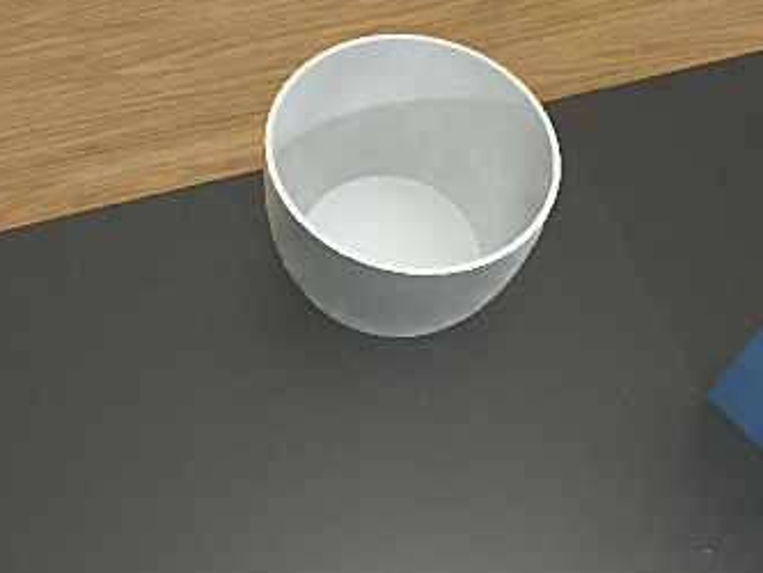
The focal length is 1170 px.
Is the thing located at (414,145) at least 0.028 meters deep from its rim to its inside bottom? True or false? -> true
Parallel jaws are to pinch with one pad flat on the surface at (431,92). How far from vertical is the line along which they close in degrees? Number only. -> 85
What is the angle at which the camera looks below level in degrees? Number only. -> 59
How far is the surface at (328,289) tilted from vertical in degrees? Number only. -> 8
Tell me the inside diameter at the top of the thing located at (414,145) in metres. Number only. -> 0.078
